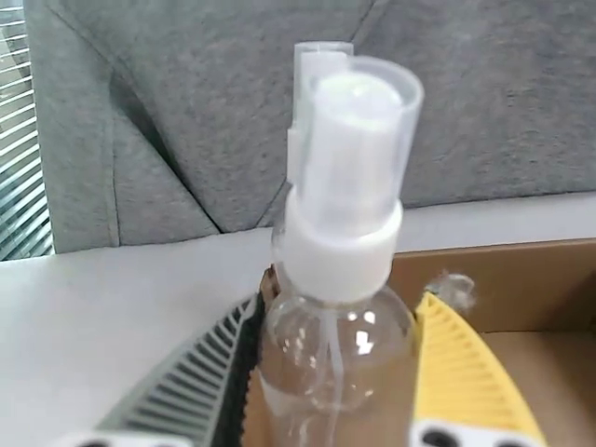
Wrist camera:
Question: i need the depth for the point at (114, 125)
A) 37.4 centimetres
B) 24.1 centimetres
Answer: B

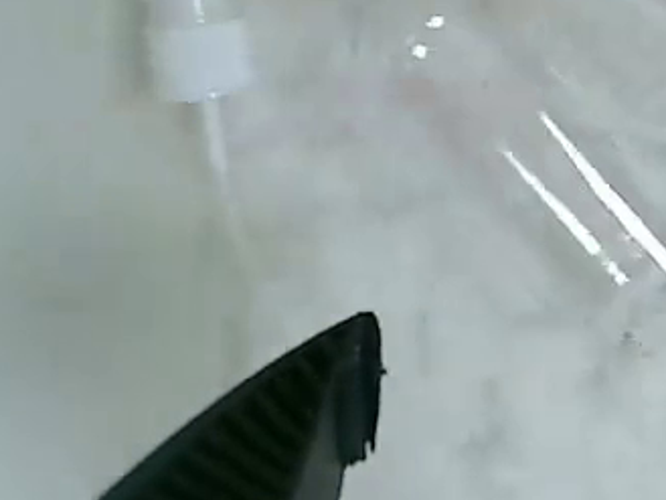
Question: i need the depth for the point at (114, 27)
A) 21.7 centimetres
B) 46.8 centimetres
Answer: A

